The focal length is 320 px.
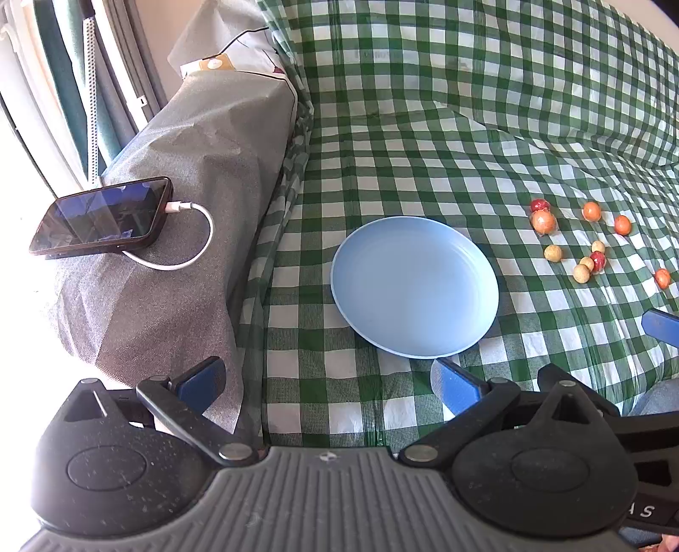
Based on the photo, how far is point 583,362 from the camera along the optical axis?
288 mm

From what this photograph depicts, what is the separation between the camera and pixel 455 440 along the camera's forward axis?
2.47 inches

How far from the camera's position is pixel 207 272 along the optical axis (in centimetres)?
24.7

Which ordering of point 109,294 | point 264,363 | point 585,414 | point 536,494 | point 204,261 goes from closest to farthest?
point 536,494, point 585,414, point 109,294, point 204,261, point 264,363

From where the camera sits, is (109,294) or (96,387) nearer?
(96,387)

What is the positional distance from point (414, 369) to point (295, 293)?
6.27 inches

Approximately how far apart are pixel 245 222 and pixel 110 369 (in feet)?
0.677

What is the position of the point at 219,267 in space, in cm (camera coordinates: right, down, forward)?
(-9.5, -1.3, 25.8)

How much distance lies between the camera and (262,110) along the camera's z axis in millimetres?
385

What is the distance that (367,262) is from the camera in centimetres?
37.8

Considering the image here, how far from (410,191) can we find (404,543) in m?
0.483

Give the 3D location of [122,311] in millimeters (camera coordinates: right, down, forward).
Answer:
(-153, 21, 194)

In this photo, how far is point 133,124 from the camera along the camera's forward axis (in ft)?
2.078

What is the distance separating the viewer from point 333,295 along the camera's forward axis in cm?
32.9

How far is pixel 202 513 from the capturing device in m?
0.040

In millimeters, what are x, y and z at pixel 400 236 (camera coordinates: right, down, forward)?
(88, -60, 396)

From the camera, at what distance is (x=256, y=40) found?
0.486 m

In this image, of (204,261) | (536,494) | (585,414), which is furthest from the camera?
(204,261)

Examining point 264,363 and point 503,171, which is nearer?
point 264,363

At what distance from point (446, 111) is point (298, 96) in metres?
0.296

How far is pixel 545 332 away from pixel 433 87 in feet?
1.690

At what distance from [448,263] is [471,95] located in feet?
1.423

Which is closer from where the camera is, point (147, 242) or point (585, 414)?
point (585, 414)
